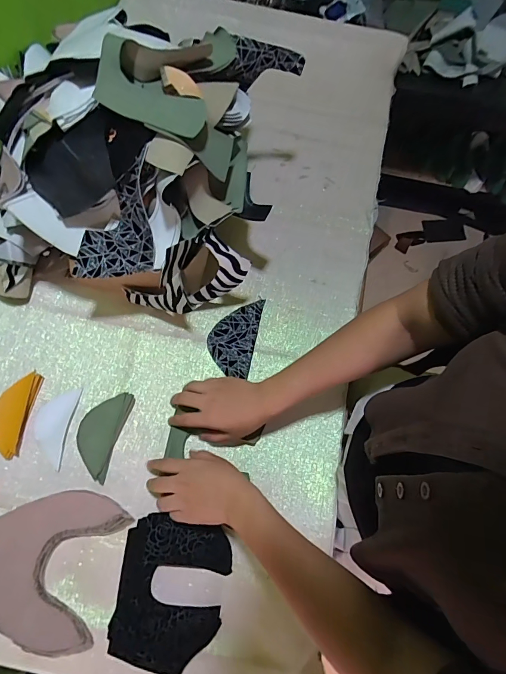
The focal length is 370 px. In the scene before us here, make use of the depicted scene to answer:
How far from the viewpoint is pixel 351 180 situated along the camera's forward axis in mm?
665

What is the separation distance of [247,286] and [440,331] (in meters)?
0.315

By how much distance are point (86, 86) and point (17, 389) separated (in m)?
0.404

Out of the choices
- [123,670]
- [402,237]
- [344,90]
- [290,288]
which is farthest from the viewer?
[402,237]

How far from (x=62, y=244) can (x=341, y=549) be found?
53.6cm

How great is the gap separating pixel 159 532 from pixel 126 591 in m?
0.070

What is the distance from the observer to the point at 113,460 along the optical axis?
0.503 m

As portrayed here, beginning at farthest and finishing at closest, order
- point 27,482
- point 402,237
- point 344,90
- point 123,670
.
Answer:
point 402,237
point 344,90
point 27,482
point 123,670

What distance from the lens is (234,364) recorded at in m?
0.550

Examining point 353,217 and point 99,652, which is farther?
point 353,217

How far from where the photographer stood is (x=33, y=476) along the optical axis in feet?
1.601

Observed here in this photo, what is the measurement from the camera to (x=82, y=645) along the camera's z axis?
1.377 feet

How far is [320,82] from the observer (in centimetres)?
74.5

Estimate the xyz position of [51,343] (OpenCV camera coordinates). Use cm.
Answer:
(-30.2, 1.0, 54.8)

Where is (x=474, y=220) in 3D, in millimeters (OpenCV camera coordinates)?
(865, -453, 1431)

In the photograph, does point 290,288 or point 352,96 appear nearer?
point 290,288

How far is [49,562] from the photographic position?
17.91 inches

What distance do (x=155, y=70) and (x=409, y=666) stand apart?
0.625m

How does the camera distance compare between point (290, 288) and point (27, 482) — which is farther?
point (290, 288)

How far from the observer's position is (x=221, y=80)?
0.473 metres

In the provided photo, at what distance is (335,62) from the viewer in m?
0.745

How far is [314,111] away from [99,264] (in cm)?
53.3

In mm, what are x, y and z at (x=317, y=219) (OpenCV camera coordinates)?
(112, -205, 640)
